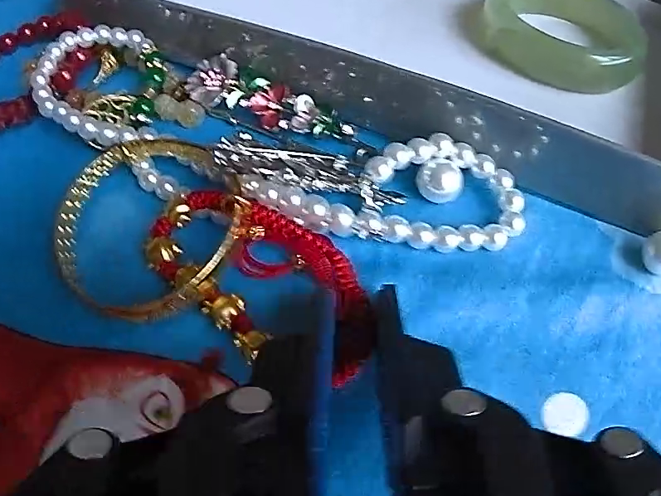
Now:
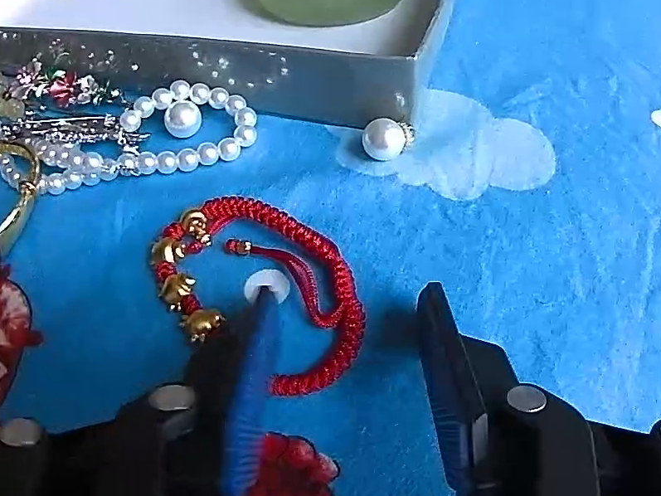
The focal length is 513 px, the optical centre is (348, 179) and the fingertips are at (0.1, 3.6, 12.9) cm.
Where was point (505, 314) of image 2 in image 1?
out of view
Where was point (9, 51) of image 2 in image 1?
[172, 31]
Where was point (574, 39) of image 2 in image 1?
out of view
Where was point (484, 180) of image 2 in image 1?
out of view
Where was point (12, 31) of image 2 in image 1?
[178, 8]
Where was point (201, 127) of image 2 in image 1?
[459, 195]
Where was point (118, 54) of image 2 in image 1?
[337, 75]
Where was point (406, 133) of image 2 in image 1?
out of view
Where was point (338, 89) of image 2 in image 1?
[616, 186]
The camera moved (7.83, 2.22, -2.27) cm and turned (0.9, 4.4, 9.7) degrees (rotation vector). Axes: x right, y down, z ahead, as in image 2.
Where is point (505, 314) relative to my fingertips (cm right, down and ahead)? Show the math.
Same point in image 1: out of view, so can't triangulate
Depth ≈ 12.8 cm
Right of the camera ≈ 4.2 cm
Down from the camera ≈ 3.6 cm
From the fingertips = (right, down, depth) - fingertips = (4.2, 3.6, 12.8) - (0.1, 3.6, 12.9) = (4.1, 0.0, -0.1) cm
Would closing now pinch that exact spot? maybe
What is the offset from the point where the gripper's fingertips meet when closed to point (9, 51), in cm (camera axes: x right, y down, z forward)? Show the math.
Same point in image 1: (172, 31)
Lens distortion: too large to triangulate
Depth ≈ 20.1 cm
Right of the camera ≈ -16.3 cm
Down from the camera ≈ -6.1 cm
From the fingertips = (right, down, depth) - fingertips = (-16.3, -6.1, 20.1) - (0.1, 3.6, 12.9) = (-16.4, -9.7, 7.2) cm
Would closing now pinch that exact spot? no
